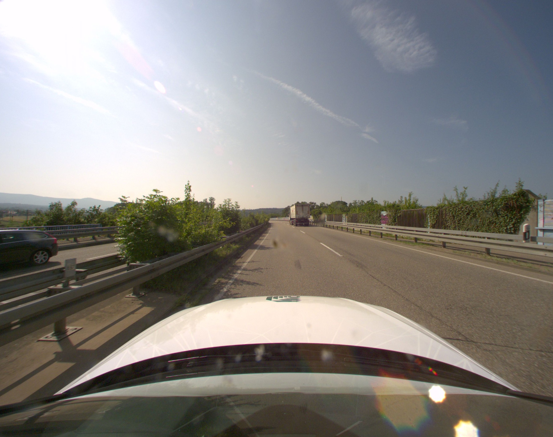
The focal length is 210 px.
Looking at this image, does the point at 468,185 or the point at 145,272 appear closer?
the point at 145,272

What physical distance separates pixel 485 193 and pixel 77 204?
3320cm

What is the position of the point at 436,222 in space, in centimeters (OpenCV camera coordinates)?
(1032, 31, 1365)

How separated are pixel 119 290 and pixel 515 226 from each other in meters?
14.0

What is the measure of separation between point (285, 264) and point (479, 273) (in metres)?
5.19

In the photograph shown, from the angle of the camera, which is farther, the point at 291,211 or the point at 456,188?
the point at 291,211

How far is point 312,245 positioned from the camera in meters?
11.4

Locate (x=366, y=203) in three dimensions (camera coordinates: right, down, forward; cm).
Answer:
(1141, -181, 2744)

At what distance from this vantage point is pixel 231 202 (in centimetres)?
1229

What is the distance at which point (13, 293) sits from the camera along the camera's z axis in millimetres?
3031

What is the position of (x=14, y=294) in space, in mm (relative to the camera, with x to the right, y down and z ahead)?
(-3860, 1103, 3006)

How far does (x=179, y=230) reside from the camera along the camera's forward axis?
17.8 ft

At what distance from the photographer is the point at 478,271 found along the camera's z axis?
5557 millimetres

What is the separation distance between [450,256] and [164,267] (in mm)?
9178

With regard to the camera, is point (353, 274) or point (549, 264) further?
point (549, 264)

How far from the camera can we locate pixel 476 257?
277 inches

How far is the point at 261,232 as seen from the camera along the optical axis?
20995 millimetres

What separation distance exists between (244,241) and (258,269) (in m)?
6.30

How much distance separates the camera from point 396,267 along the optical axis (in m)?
6.15

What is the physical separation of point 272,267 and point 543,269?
23.5ft

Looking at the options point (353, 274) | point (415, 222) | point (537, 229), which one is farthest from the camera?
point (415, 222)

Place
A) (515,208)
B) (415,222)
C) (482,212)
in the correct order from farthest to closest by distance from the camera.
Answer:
(415,222) > (482,212) > (515,208)

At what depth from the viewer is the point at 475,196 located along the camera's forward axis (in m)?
11.1
